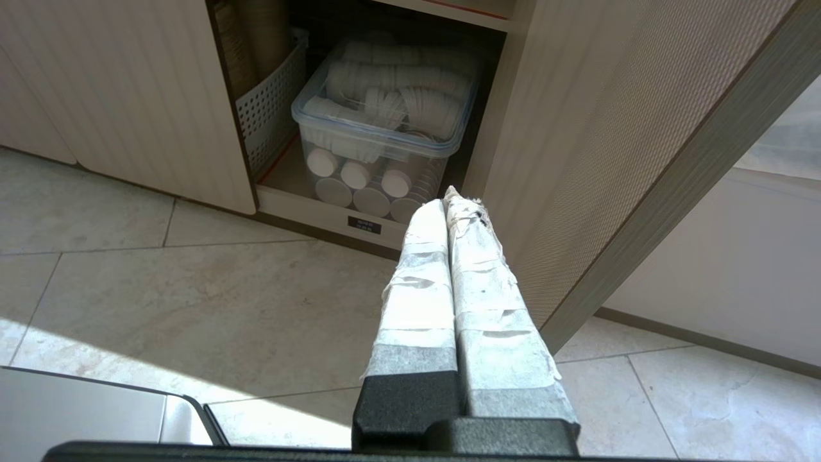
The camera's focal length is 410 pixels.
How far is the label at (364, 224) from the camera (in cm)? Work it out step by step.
Actual span ≈ 7.1 cm
Edge pixels: (347, 220), (380, 229)
Span in pixels = √((380 - 347)² + (229 - 220)²) = 34 px
Depth = focal length · actual span / span in pixels = 410 · 7.1 / 34 = 85.6 cm
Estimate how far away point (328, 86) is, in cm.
80.3
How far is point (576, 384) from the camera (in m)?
0.782
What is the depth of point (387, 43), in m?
0.919
